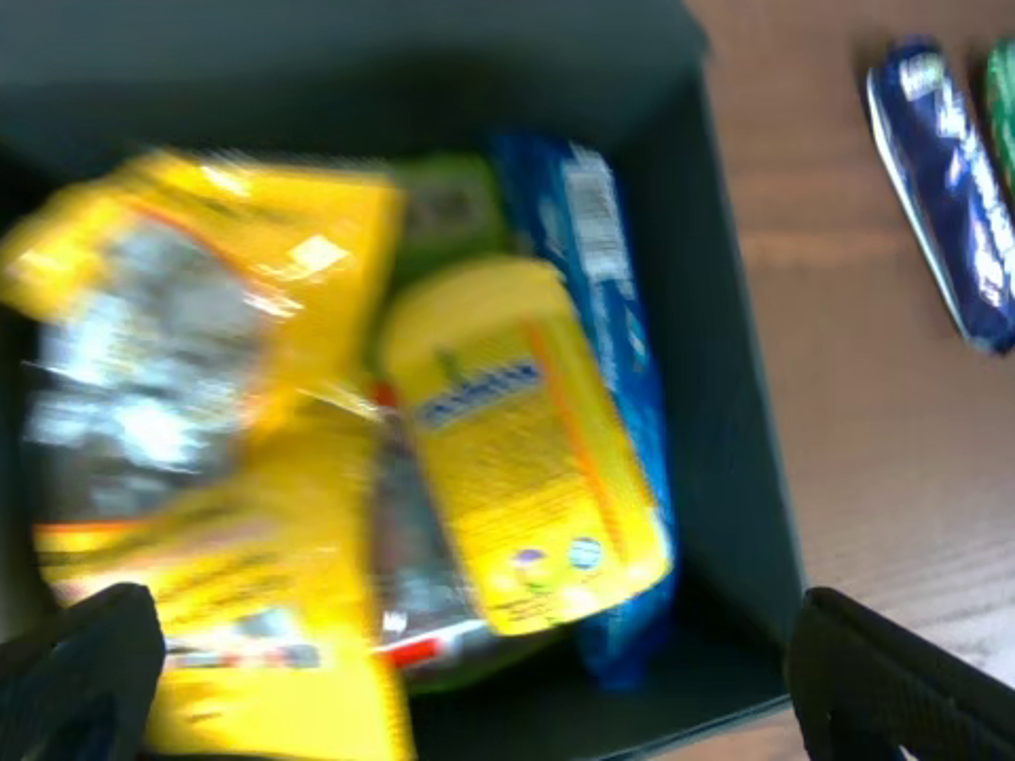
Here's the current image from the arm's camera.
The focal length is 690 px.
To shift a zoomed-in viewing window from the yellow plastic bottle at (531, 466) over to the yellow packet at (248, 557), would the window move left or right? left
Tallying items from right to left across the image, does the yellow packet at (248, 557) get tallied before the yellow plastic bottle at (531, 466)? no
